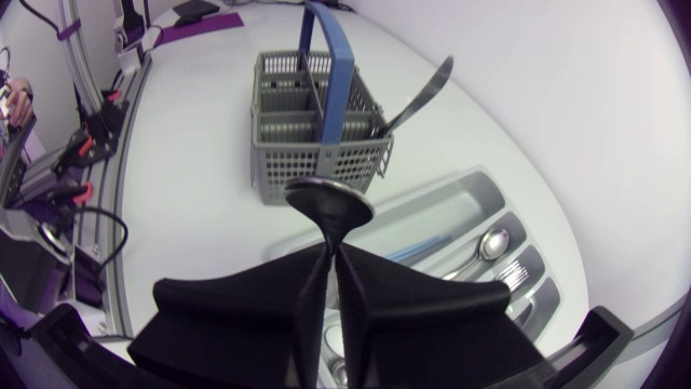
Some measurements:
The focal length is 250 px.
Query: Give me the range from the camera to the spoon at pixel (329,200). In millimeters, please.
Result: ~99 millimeters
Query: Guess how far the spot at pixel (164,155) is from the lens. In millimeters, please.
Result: ~339 millimeters
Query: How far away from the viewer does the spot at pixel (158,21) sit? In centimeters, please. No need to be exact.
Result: ~80 centimeters
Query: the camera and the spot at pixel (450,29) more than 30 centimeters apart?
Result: yes
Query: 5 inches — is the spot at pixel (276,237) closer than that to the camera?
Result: no
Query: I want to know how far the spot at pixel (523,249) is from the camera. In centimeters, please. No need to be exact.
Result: ~27 centimeters
